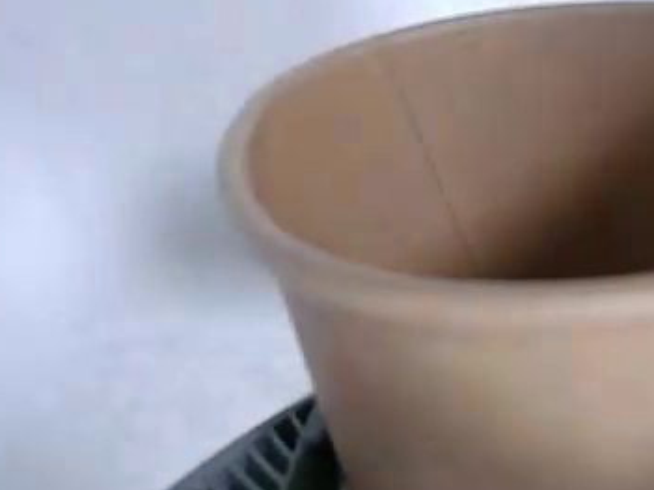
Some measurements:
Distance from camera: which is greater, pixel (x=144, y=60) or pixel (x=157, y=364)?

pixel (x=157, y=364)

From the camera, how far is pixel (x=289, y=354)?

0.202 metres

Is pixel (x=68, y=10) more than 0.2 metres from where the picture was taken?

no

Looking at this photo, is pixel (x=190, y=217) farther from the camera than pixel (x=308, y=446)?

yes

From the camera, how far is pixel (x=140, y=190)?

0.188 metres

